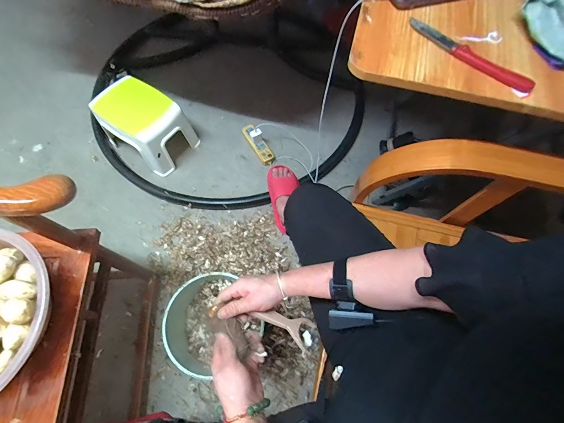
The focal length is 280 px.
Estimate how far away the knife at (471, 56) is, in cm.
42.6
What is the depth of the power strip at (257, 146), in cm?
115.9
